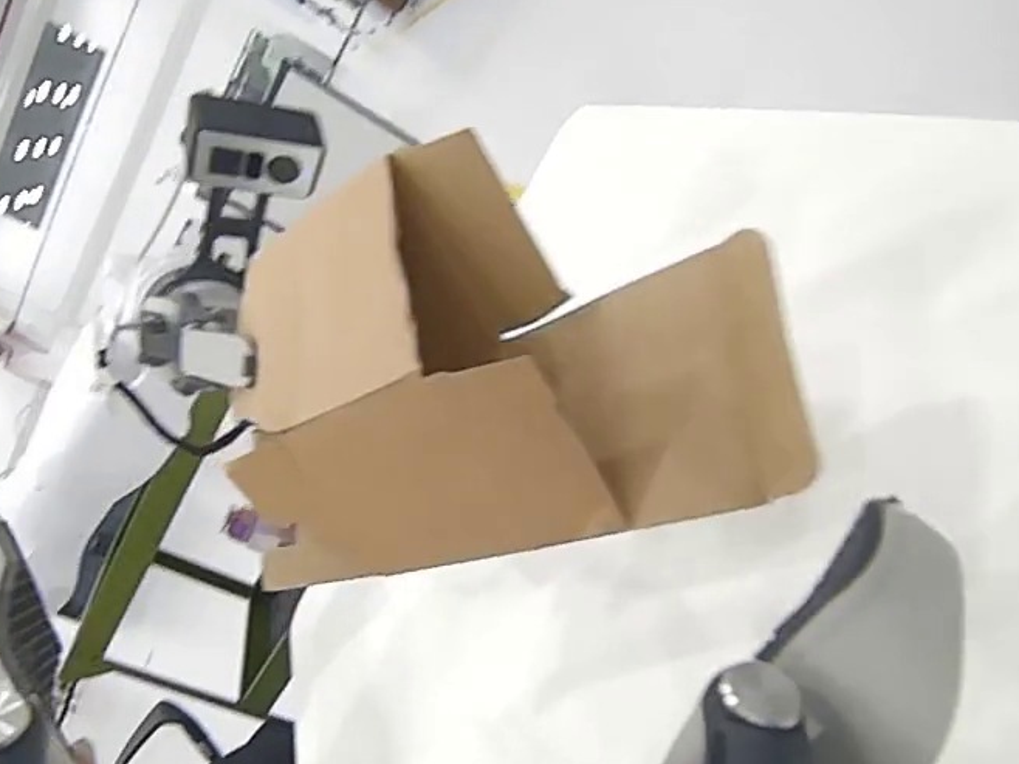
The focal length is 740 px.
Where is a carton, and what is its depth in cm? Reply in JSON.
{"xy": [426, 428], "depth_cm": 24.0}
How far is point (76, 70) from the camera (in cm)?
581.7
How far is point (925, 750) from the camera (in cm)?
6.9
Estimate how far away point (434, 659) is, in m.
0.50
